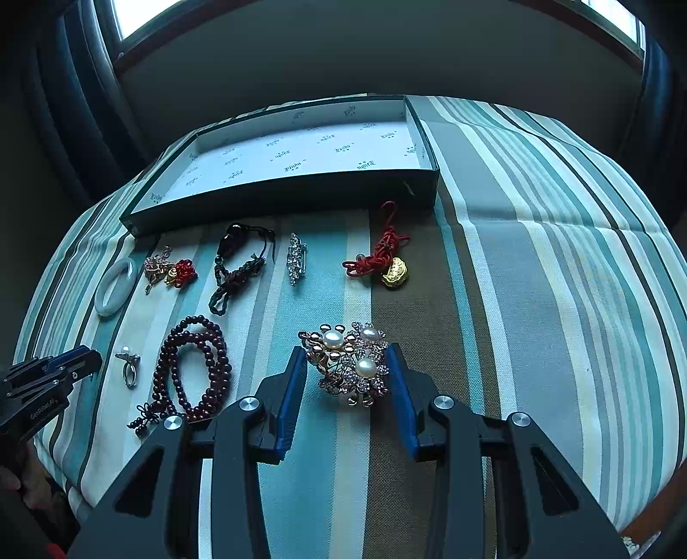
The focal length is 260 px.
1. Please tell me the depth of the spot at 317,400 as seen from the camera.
12.5 centimeters
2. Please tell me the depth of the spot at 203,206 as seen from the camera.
19.9 centimeters
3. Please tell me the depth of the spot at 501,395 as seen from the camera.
11.1 centimeters
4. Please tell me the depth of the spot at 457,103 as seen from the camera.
38.8 centimeters
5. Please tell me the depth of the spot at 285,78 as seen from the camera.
56.9 centimeters
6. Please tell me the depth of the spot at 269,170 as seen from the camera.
25.6 centimeters
